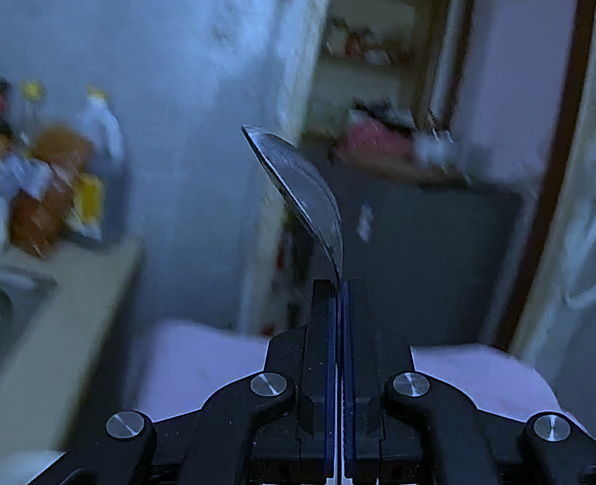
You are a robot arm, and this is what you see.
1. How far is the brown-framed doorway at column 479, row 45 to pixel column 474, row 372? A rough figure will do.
161 centimetres
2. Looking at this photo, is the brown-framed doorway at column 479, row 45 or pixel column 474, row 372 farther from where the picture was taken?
The brown-framed doorway at column 479, row 45
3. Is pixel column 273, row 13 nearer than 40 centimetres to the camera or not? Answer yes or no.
No
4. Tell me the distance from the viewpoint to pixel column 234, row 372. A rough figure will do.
48 centimetres
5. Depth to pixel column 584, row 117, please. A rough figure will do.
91 centimetres
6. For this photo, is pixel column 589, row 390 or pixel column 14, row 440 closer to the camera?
Pixel column 14, row 440
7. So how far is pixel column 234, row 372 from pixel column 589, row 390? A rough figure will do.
96 centimetres
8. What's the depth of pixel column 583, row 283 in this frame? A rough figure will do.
100 centimetres
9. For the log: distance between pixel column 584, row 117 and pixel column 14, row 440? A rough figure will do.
119 centimetres
